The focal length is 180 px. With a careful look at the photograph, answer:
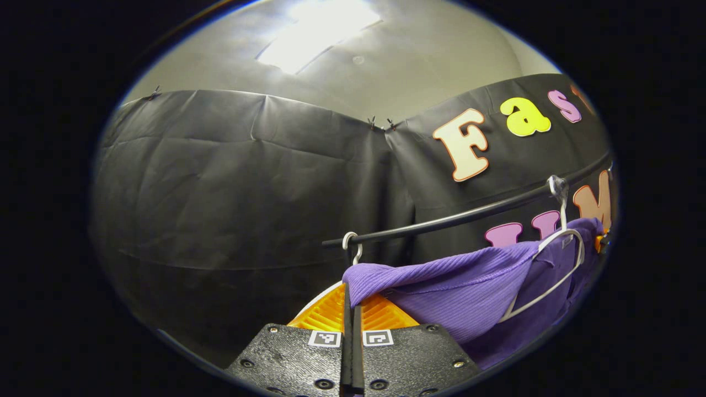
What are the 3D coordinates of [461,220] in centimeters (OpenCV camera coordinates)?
(14.5, 3.0, 20.2)

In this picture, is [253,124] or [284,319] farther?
[253,124]

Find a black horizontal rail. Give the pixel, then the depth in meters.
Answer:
(474,212), 0.192 meters

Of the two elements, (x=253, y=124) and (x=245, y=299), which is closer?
(x=245, y=299)

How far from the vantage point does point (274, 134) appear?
1.599 feet

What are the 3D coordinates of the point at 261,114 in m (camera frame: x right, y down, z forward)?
(-0.315, -0.336, 0.483)

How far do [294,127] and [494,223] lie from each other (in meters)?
0.831

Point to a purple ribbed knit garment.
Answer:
(469, 281)

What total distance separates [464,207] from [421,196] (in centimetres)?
21.1

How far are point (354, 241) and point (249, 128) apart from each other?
1.596ft

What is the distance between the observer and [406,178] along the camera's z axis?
84.2 centimetres

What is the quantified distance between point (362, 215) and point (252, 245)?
0.356 meters

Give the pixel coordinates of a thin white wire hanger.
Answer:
(554,275)

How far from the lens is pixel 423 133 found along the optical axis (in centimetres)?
80.6

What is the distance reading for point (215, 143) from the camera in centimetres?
35.6

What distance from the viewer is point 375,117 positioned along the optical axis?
3.437ft

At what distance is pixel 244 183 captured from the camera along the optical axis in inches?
14.60

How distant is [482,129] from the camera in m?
0.537

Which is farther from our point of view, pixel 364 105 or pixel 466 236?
pixel 364 105

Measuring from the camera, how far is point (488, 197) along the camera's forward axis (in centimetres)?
51.5
